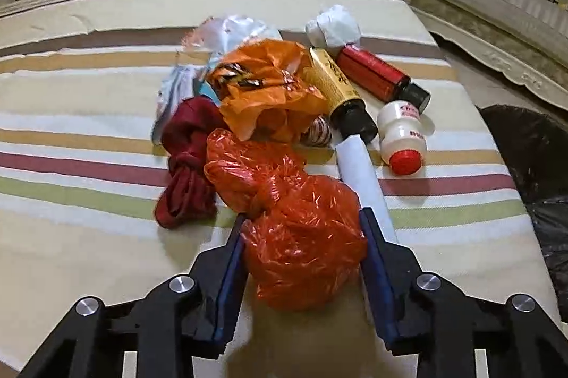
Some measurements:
The real width of the orange bag at (304, 238) is roughly 38 mm.
The camera's distance to the orange bag at (304, 238) comes out to 95 mm.
distance from the orange bag at (304, 238) to the red cap at (407, 161) is roughly 87 mm
